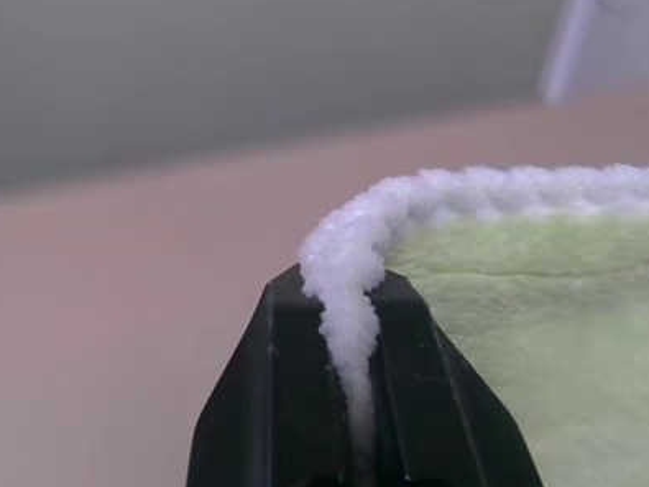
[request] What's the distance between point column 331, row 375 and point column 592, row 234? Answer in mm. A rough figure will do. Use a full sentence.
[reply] In the real scene, point column 331, row 375 and point column 592, row 234 are separated by 57 mm, point to point.
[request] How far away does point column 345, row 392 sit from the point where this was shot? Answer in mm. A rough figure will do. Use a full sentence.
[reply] From the look of it, point column 345, row 392 is 70 mm from the camera.
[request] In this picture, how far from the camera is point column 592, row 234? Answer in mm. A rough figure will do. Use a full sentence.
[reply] The range from the camera to point column 592, row 234 is 105 mm.
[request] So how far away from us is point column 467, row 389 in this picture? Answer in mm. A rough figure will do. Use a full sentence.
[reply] Seen from the camera, point column 467, row 389 lies at a depth of 70 mm.
